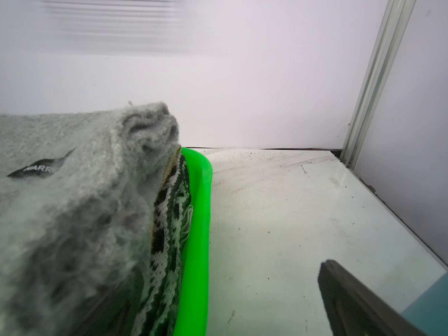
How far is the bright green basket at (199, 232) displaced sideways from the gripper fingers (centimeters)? 2.5 cm to the left
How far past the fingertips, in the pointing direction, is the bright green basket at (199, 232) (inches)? 2.0 in
